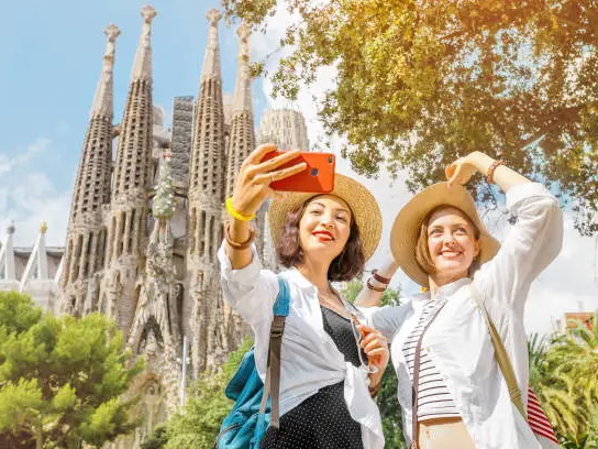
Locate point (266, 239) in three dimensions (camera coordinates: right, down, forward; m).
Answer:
(-2.15, 0.98, 40.52)

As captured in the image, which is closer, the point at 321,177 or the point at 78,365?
the point at 321,177

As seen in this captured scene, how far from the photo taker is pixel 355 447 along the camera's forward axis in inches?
90.7

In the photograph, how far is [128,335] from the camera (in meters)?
30.4

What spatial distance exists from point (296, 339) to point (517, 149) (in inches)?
149

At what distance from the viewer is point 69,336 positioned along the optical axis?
21487mm

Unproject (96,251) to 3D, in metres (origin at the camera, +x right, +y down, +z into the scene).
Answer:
(-10.95, 1.45, 33.02)

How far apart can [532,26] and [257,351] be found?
12.7ft

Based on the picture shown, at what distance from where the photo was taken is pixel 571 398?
18311 millimetres

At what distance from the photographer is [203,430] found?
62.8 feet

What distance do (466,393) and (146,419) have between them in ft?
93.1

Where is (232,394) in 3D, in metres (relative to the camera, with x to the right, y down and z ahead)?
(-0.27, 0.69, 2.49)

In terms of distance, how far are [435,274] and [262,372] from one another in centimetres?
102

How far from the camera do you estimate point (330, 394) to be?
234 cm

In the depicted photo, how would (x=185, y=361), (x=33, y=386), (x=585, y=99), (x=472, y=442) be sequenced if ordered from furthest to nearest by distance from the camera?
(x=185, y=361)
(x=33, y=386)
(x=585, y=99)
(x=472, y=442)

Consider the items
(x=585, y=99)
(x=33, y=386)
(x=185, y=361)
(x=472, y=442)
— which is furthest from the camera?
(x=185, y=361)

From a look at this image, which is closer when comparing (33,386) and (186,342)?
(33,386)

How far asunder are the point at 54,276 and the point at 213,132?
20729 millimetres

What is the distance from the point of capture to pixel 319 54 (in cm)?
605

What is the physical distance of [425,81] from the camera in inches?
208

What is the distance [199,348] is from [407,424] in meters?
28.0

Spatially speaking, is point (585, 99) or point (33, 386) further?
point (33, 386)

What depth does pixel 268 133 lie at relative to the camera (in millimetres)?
48085
